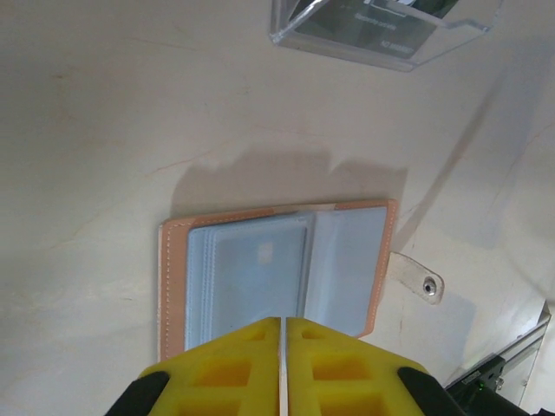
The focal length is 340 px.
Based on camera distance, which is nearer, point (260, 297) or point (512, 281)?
point (260, 297)

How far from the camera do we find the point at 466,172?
11.38 inches

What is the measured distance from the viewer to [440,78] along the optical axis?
0.233 m

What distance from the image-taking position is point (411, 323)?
12.10 inches

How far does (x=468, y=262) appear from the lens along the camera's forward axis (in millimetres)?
342

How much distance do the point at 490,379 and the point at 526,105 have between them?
377 mm

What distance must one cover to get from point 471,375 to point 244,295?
0.420 meters

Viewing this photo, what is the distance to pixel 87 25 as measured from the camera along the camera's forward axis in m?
0.113

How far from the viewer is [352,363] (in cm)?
7.0

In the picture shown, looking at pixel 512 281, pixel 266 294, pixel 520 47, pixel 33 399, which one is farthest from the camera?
pixel 512 281

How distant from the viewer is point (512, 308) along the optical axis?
47.1 centimetres

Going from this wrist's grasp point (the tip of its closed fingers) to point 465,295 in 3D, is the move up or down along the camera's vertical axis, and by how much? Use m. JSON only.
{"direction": "down", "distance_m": 0.059}

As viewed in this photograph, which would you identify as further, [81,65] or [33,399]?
[33,399]

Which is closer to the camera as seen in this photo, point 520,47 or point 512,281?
point 520,47

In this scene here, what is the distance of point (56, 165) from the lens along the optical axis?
4.67 inches

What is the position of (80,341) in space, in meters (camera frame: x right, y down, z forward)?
(-0.082, 0.055, 0.140)

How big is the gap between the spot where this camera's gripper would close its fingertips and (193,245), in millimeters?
71

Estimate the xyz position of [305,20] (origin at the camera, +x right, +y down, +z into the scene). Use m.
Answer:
(0.012, -0.084, 0.152)

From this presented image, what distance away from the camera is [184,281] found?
0.153 metres

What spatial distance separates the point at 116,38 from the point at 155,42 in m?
0.014

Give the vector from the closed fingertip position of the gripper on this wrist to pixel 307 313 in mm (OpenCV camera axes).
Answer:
(16, 29, 112)

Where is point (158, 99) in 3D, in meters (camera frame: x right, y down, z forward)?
(-0.047, -0.042, 0.132)

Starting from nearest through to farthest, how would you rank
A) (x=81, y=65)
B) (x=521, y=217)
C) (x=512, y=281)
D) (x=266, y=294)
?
(x=81, y=65) < (x=266, y=294) < (x=521, y=217) < (x=512, y=281)

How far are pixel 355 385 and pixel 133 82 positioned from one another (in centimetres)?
12.2

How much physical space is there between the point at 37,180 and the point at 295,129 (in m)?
0.112

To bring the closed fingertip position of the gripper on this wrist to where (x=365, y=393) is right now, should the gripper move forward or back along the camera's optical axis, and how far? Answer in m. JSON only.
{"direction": "back", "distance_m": 0.036}

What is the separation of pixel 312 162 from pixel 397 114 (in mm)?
73
